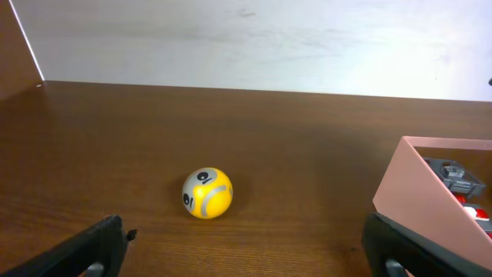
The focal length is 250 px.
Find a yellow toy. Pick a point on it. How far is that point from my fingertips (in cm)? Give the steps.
Where the fingertips would meet: at (244, 227), depth ≈ 9.5 cm
Yellow toy: at (207, 188), depth ≈ 27.4 cm
Forward = object depth - fingertip depth = 27.4 - 9.5 = 17.9 cm
Right of the fingertips ≈ -4.2 cm
Down from the fingertips ≈ 2.0 cm
Distance = √(forward² + right² + down²) = √(17.9² + (-4.2)² + 2.0²) = 18.5 cm
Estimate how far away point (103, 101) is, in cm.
54.8
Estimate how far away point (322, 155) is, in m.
0.41
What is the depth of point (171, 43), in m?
0.57
